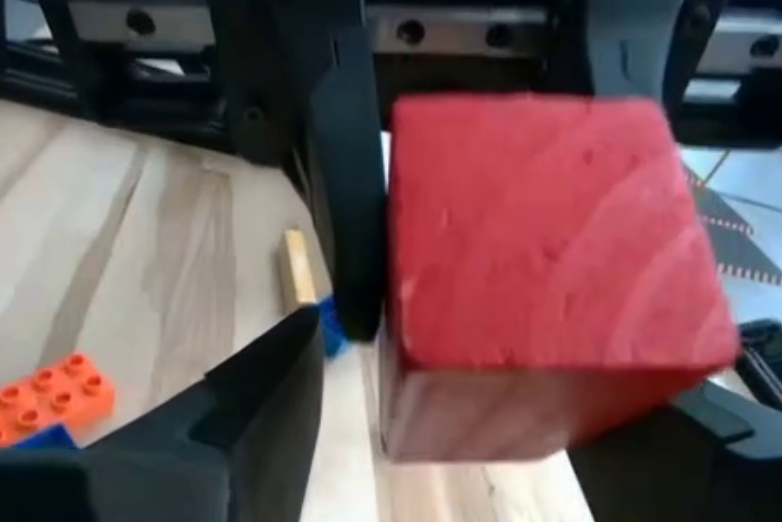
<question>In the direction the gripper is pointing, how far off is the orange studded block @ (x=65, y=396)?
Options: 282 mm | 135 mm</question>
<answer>135 mm</answer>
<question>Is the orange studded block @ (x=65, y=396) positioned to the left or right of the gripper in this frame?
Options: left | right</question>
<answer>left</answer>
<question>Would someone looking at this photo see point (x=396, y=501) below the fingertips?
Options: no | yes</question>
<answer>yes</answer>
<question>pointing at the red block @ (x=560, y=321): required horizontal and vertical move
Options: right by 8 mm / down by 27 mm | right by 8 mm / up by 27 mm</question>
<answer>right by 8 mm / up by 27 mm</answer>
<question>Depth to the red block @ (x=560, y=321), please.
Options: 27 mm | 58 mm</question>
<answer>58 mm</answer>
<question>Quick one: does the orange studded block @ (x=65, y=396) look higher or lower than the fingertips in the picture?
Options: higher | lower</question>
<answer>lower</answer>
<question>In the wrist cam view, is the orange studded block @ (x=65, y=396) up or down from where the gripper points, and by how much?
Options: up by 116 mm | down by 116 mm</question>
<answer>down by 116 mm</answer>
